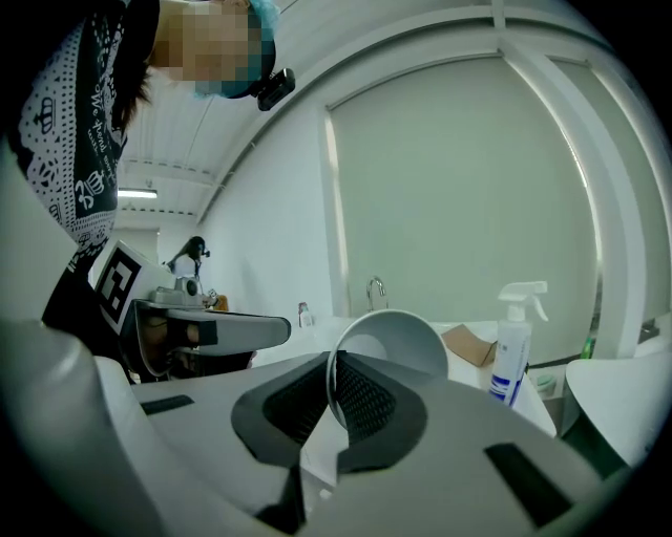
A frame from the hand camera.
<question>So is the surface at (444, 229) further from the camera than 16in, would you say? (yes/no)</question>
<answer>yes</answer>
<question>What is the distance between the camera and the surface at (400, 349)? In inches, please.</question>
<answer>The camera is 4.9in from the surface at (400, 349).</answer>
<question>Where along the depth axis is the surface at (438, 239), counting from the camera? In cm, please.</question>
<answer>70.7cm.</answer>
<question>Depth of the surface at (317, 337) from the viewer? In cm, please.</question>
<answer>Roughly 80.3cm from the viewpoint.</answer>
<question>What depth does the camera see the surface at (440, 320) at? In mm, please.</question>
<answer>713mm or so.</answer>
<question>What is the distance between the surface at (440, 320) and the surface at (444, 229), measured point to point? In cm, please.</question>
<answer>I'd say 47.0cm.</answer>
